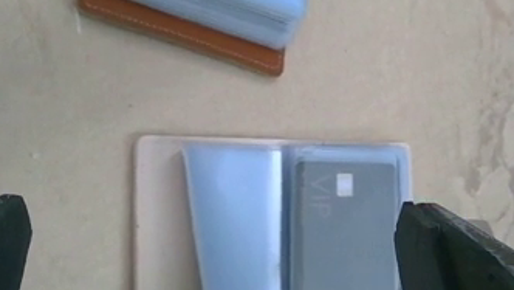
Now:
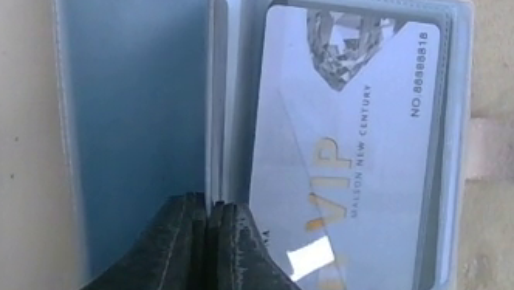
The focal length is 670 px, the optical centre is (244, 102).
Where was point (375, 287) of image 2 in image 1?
out of view
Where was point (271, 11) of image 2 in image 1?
[294, 160]
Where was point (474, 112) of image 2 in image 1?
hidden
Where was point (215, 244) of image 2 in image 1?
on the gripper
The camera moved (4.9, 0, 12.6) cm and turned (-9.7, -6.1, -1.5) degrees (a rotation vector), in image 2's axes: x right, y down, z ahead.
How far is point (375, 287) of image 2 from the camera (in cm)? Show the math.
Match in image 1: out of view, so can't triangulate
Depth: about 19.8 cm
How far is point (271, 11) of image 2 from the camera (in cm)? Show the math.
Match in image 1: (294, 160)
Lens distortion: small
With the camera's turn undone = (294, 160) rotated by (9.7, 6.1, 1.5) degrees = (367, 48)
Shift in x = 367 - 271 = 96 px
Pixels from centre = 367 - 244 = 123 px
Depth = (focal length * move right - pixels from centre * move ahead) / shift = (670 * 4.9 - 123 * 12.6) / 96 = (3283 - 1549.8) / 96 = 1733.2 / 96 = 18.1 cm
